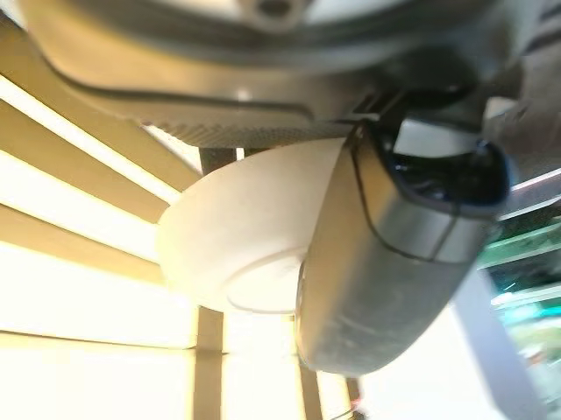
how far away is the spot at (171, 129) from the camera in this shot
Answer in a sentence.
Measured from the camera, the spot at (171, 129) is 6.0cm away.

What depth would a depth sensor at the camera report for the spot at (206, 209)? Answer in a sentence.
The spot at (206, 209) lies at roughly 8.0cm from the camera.

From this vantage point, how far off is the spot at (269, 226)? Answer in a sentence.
From where the picture was taken, the spot at (269, 226) is about 7.7cm away.

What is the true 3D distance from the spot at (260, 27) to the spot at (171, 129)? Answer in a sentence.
The direct distance between the spot at (260, 27) and the spot at (171, 129) works out to 3.2cm.

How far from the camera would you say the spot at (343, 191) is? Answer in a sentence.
Measured from the camera, the spot at (343, 191) is 5.4cm away.

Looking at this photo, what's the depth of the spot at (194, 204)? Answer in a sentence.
From where the picture was taken, the spot at (194, 204) is about 8.1cm away.

